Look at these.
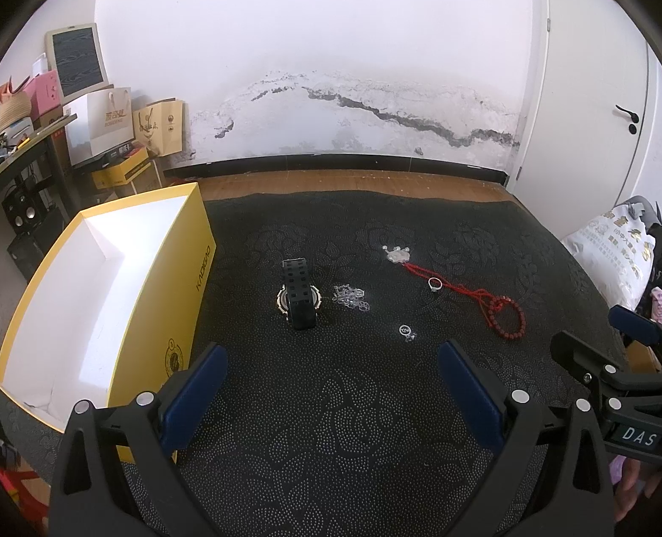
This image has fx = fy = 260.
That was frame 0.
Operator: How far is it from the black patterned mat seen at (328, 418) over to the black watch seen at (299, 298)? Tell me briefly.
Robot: Roughly 0.113 m in a straight line.
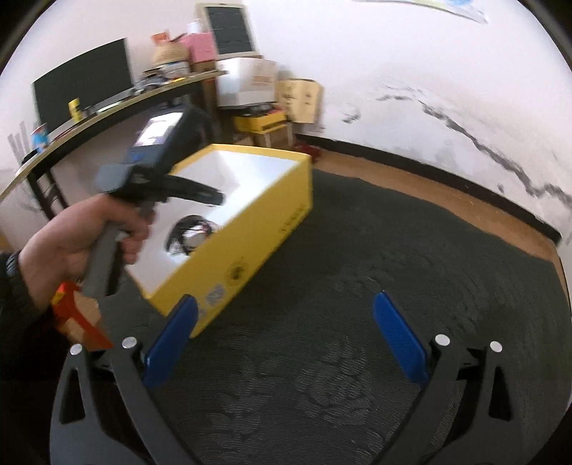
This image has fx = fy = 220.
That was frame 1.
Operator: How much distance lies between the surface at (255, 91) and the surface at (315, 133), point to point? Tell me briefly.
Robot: ~0.636 m
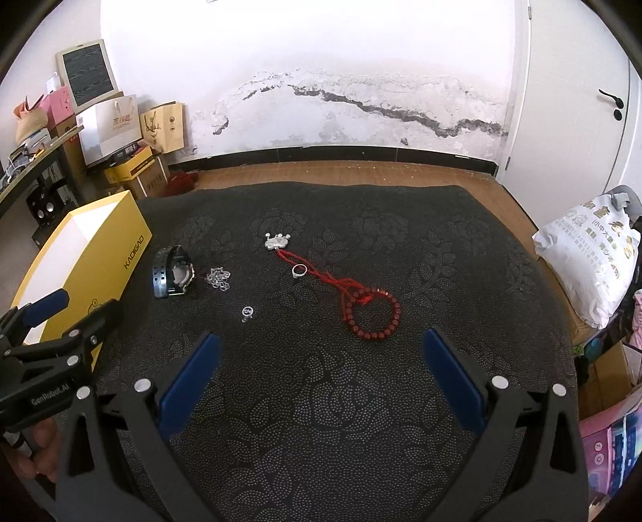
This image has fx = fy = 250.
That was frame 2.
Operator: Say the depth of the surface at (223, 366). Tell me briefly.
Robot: Maybe 0.233 m.
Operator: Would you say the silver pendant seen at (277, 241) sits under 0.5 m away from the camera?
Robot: Yes
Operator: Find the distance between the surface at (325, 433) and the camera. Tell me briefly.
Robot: Around 0.185 m.
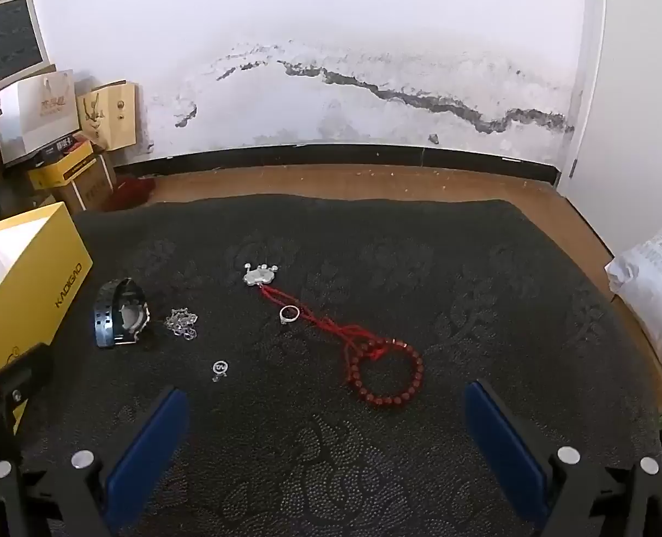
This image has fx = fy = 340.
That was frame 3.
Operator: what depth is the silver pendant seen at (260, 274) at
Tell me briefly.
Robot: Around 0.362 m.
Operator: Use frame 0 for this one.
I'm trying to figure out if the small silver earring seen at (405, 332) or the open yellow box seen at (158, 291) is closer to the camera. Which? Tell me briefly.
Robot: the open yellow box
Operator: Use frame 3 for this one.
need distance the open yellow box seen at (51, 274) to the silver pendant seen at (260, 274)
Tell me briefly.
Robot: approx 0.264 m
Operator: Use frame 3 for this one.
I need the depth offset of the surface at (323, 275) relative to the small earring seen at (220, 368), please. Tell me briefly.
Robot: Around 0.088 m deeper.
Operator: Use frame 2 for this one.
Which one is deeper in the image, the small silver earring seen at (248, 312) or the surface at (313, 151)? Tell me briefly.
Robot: That would be the surface at (313, 151).
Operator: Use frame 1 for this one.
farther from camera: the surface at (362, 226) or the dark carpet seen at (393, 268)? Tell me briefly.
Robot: The surface at (362, 226) is farther.
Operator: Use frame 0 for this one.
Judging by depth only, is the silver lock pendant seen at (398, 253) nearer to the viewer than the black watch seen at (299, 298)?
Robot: No
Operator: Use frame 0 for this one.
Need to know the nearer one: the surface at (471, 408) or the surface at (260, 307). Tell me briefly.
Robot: The surface at (471, 408) is closer.
